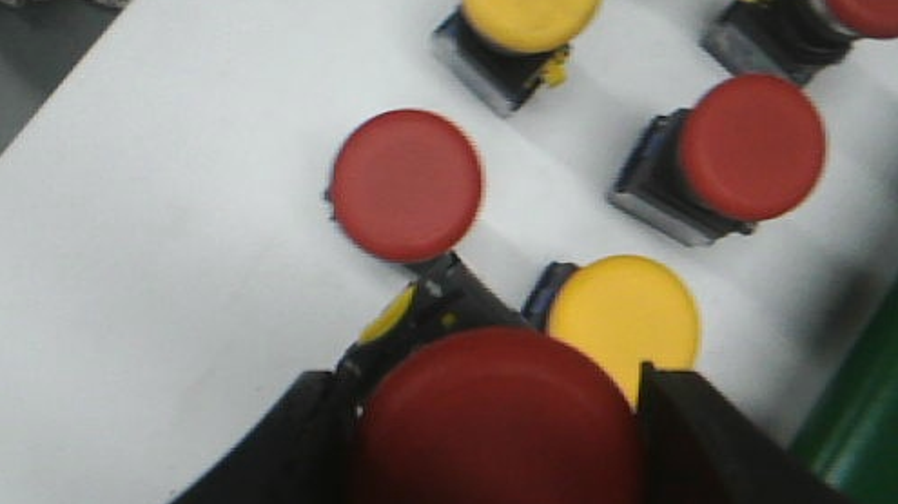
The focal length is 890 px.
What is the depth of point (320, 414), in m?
0.11
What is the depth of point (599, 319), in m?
0.22
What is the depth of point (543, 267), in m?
0.30
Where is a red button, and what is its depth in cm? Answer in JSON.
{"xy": [405, 194], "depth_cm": 21.8}
